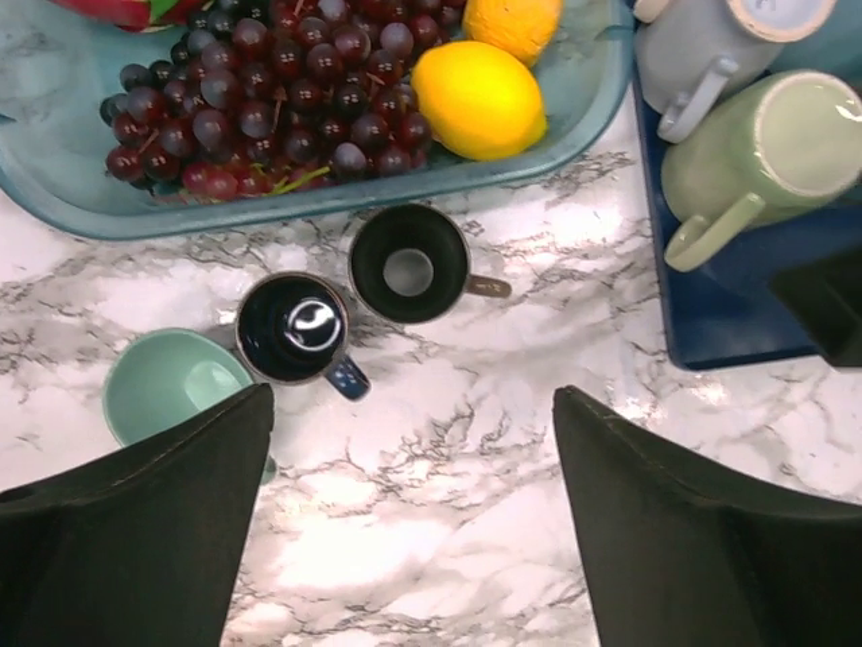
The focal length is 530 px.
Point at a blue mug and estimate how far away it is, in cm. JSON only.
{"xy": [291, 317], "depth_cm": 35.0}
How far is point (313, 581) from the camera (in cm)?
38.1
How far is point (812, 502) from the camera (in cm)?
7.1
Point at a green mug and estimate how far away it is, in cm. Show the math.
Pixel: (776, 151)
Edge pixels: (724, 103), (782, 220)
Apparent span = sqrt((782 - 724)^2 + (220 - 103)^2) = 131 px
Real span ≈ 8.0 cm
Depth = focal length * real span / apparent span = 530 * 8.0 / 131 = 32.4 cm
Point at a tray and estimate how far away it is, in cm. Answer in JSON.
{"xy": [725, 320], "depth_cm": 38.9}
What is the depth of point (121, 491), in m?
0.078
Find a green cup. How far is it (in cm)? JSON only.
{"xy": [171, 374], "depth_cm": 35.1}
